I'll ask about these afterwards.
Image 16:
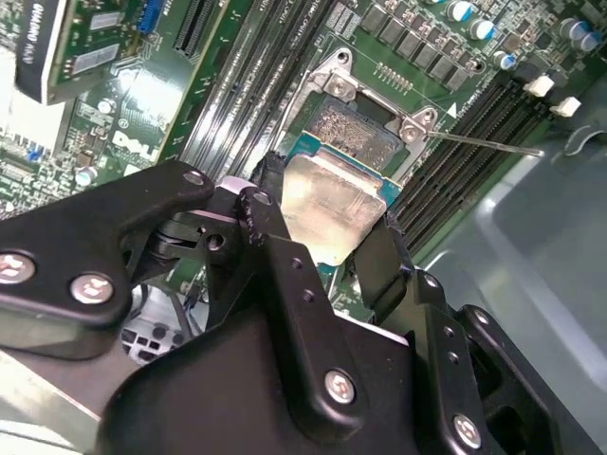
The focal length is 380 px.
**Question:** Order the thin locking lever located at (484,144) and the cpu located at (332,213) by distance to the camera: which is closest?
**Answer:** the cpu

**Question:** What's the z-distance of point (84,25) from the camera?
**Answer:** 4.7 inches

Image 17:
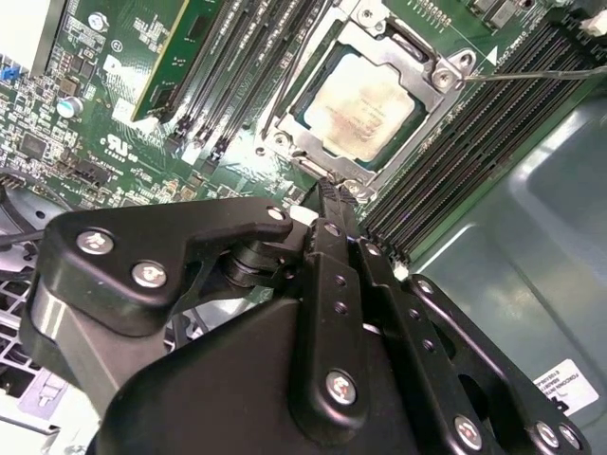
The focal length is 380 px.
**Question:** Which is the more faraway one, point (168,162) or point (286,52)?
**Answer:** point (168,162)

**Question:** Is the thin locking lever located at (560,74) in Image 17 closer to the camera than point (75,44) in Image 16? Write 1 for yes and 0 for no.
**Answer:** 0

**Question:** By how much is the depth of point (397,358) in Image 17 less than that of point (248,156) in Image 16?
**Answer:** 5.0 inches

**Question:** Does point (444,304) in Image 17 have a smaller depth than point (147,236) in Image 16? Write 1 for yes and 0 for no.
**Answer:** 0

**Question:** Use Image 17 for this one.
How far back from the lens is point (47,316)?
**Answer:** 2.7 inches

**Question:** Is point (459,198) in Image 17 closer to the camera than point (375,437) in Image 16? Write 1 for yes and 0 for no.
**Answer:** 0

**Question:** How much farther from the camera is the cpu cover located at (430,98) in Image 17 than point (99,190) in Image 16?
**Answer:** 3.8 inches

